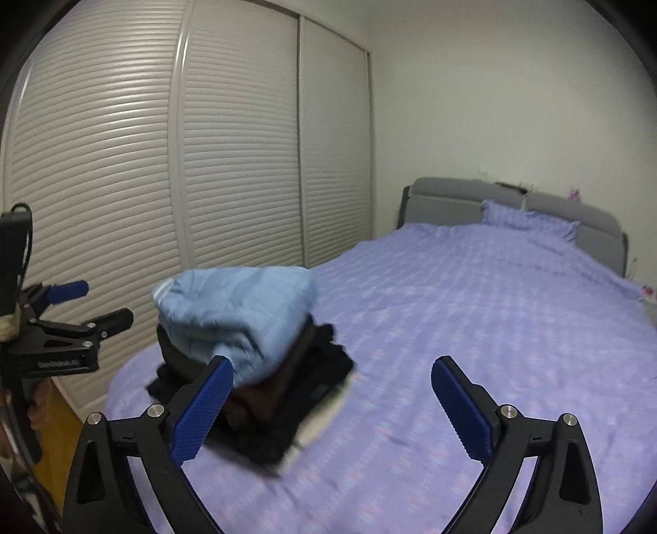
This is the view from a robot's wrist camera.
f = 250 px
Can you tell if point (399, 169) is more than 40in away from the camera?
yep
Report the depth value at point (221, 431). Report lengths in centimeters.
28.9cm
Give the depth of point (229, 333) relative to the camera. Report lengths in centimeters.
24.7cm
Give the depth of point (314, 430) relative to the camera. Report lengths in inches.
14.2in
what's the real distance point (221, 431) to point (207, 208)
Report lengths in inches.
39.6in
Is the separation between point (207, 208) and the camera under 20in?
nope
